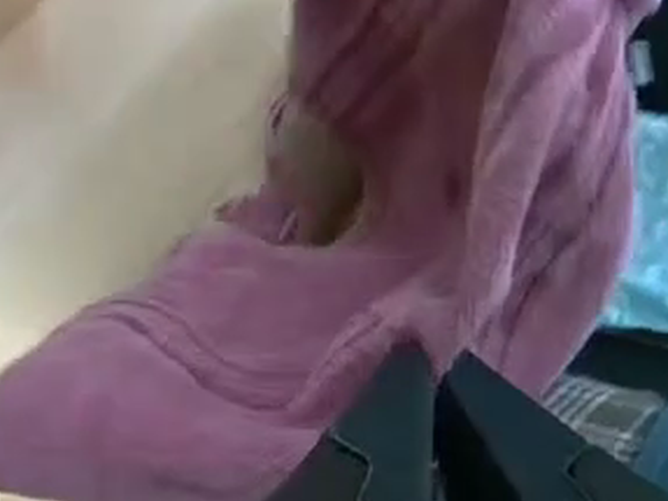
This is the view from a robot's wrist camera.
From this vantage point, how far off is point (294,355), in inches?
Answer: Approx. 4.6 inches.
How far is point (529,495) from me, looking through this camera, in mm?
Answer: Approx. 64 millimeters.
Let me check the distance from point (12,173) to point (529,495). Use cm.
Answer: Approx. 16.6 centimeters.
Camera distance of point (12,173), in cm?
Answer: Approx. 19.2 centimeters.
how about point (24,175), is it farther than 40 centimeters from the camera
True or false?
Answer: False.
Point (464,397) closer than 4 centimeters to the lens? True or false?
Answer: False.
